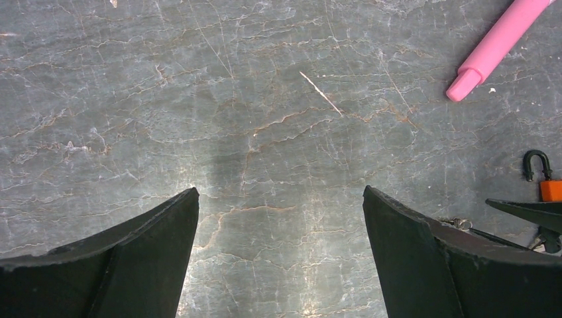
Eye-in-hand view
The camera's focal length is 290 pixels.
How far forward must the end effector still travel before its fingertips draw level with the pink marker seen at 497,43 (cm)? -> Approx. 23.6 centimeters.
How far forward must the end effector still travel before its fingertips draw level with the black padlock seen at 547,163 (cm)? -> Approx. 15.1 centimeters.
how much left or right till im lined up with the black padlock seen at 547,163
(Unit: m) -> 0.346 meters right or so.
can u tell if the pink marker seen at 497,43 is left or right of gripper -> Right, that's it.
